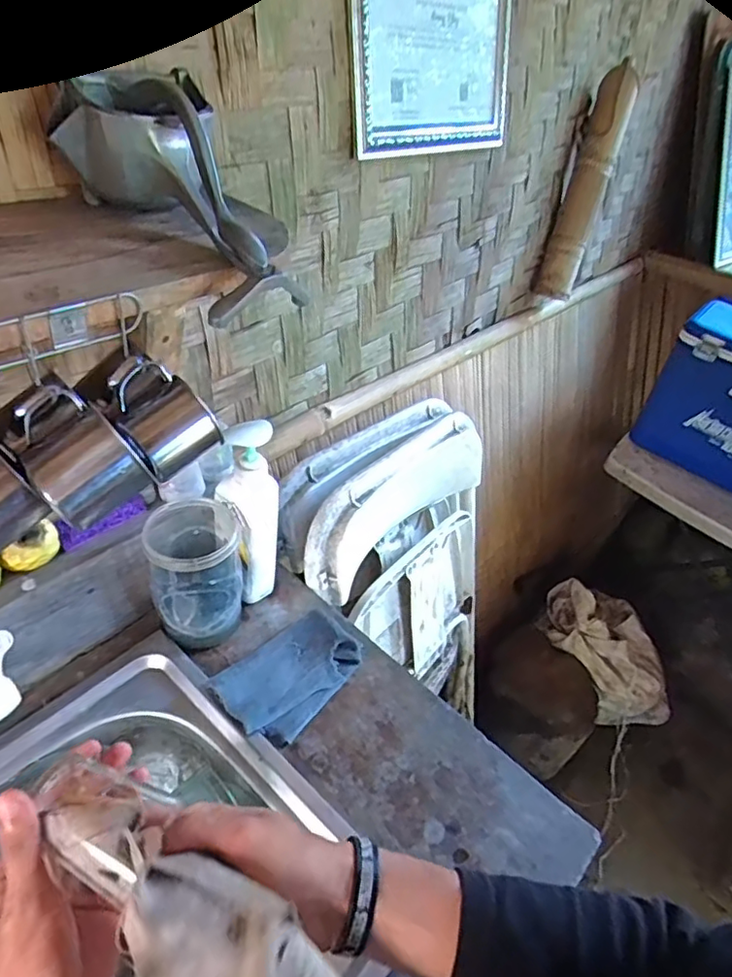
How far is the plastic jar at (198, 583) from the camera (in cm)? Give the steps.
Endpoints: (184, 500), (209, 648)
Physical size ~ 17.1 cm
Size in the image = sqrt((209 - 184)**2 + (648 - 500)**2) = 150 px
Focal length ~ 590 px
Distance from the camera = focal length * physical size / size in the image = 590 * 17.1 / 150 = 67.3 cm
